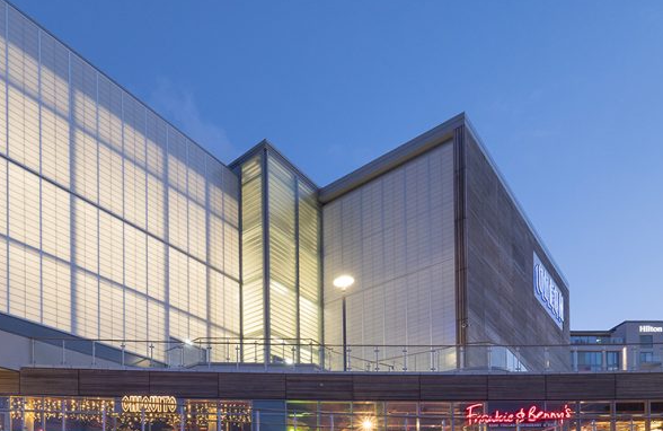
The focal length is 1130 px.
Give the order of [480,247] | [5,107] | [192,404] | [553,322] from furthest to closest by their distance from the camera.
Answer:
[553,322] → [480,247] → [5,107] → [192,404]

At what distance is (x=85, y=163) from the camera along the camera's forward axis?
148 feet

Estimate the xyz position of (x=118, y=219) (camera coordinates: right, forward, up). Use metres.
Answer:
(-8.95, 47.20, -0.17)

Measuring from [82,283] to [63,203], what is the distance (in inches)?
127

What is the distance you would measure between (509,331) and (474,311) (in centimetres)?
715

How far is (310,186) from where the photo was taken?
204 feet

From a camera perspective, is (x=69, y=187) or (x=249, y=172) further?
(x=249, y=172)

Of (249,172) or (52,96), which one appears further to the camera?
(249,172)

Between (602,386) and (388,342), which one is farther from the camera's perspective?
(388,342)

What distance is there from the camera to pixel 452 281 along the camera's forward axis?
50.8m

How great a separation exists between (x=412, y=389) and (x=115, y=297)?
48.1 feet

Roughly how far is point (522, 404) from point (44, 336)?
682 inches

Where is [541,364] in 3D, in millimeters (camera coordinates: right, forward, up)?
(7225, 39007, -5138)

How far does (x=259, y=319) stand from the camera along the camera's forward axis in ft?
183

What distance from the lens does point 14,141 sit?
40.8 metres

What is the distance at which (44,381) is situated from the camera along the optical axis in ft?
119

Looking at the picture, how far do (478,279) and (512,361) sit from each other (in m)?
13.0

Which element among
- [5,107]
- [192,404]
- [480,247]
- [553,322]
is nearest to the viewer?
[192,404]

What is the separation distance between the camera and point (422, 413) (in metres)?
37.0

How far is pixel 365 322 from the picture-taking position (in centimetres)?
5705

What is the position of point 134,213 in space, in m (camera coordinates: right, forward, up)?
(-8.48, 48.31, 0.07)

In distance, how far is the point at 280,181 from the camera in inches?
2300

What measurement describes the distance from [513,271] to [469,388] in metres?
22.8
